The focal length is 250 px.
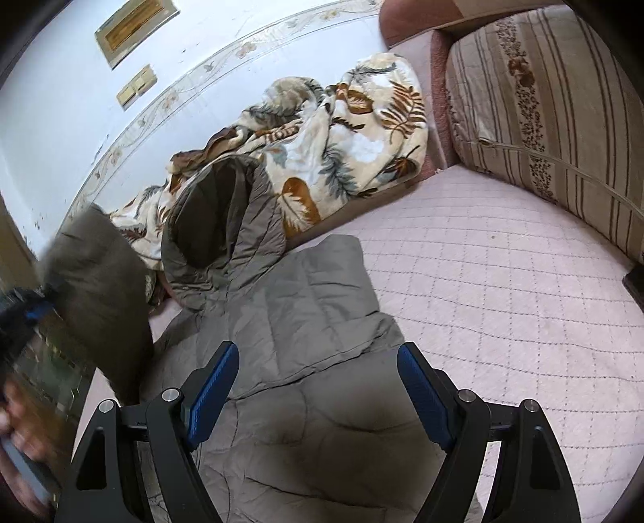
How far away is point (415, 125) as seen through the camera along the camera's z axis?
41.6cm

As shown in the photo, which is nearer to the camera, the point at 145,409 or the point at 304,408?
the point at 145,409

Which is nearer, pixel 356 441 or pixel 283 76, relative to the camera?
pixel 356 441

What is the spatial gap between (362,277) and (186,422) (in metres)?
0.26

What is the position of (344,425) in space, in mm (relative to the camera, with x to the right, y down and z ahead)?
(23, 129, 189)

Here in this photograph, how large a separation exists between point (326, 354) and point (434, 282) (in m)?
0.17

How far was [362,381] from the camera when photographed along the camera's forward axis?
0.22 m

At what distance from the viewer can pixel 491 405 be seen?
0.06 meters

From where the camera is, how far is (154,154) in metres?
0.65

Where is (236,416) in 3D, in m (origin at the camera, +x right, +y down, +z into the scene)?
(-0.098, 0.166, 0.252)

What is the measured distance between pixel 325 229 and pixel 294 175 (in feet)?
0.43

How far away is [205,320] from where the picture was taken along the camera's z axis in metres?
0.43

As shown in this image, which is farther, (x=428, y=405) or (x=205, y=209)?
(x=205, y=209)

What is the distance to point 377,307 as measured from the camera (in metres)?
0.27

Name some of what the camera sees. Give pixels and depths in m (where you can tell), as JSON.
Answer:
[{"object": "pink quilted bed", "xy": [503, 302], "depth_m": 0.222}, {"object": "leaf-print blanket", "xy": [342, 137], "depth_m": 0.460}, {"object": "jacket", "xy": [290, 322], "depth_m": 0.290}, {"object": "sleeve", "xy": [101, 290]}]

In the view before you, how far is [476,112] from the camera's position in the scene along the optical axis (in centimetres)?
33.1

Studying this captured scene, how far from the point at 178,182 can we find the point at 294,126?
386 millimetres

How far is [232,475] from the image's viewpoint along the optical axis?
0.617 feet
